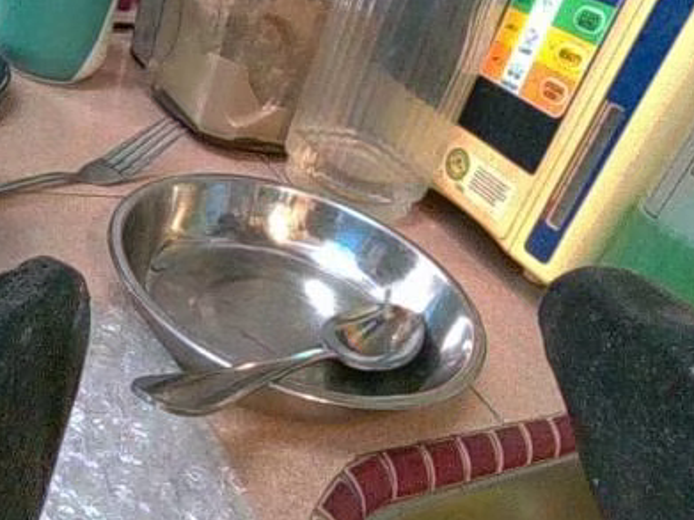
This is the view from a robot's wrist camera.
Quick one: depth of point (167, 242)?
~0.318 m
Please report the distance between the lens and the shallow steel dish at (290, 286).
~0.342 m
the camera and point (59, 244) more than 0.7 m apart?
Nope
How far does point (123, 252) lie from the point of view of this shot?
~0.267 m
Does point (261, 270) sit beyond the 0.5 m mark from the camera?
Nope
